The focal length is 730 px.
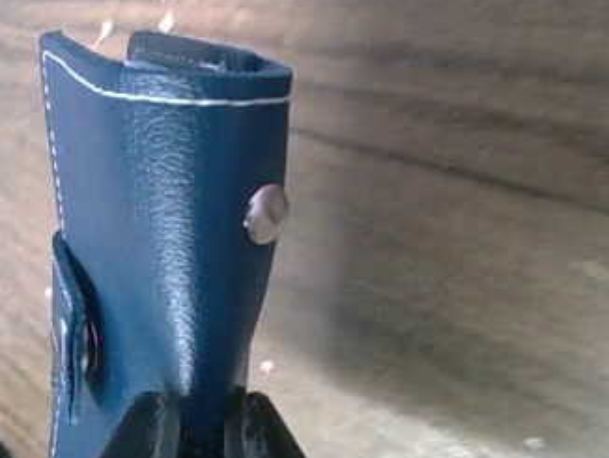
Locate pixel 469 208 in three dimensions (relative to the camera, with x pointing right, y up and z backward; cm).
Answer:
(3.2, 0.4, -15.1)

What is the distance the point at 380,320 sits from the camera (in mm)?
171

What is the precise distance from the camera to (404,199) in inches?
6.36

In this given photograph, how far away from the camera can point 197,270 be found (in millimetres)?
79

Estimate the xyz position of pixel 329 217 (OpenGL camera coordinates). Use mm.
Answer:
(6, 3, -176)

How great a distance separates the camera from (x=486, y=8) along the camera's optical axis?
5.60 inches

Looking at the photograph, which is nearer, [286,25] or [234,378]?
[234,378]

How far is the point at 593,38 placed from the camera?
131 millimetres

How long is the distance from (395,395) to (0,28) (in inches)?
8.57

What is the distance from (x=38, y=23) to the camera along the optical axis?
0.854 feet

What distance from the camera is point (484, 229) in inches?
5.89

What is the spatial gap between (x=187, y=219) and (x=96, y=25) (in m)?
0.179

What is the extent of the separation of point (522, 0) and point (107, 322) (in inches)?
3.70

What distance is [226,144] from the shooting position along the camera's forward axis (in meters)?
0.075

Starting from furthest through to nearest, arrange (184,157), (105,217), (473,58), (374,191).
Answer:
(374,191)
(473,58)
(105,217)
(184,157)

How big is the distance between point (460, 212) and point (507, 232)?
0.41 inches

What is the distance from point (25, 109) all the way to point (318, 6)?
15.7 cm

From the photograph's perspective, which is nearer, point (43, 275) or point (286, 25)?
point (286, 25)

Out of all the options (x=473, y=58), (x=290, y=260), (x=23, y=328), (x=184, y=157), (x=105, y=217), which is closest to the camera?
(x=184, y=157)

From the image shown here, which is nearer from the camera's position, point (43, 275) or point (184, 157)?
point (184, 157)

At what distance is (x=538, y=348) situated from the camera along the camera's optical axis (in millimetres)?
146

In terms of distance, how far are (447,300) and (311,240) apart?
38 millimetres

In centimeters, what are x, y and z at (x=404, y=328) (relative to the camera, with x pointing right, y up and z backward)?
(2.1, -2.1, -16.7)
